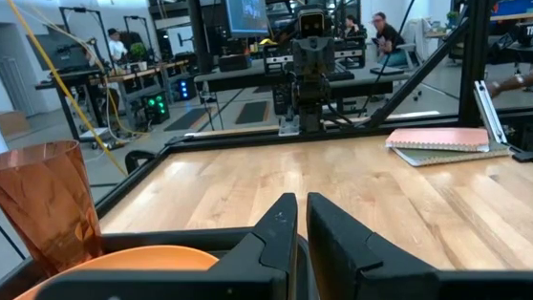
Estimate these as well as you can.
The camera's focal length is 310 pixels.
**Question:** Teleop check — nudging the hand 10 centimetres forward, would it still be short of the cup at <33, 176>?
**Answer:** Yes

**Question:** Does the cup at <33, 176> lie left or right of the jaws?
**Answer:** Left

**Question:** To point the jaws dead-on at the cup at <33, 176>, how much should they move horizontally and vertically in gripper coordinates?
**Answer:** 25.0 centimetres left; 6.5 centimetres down

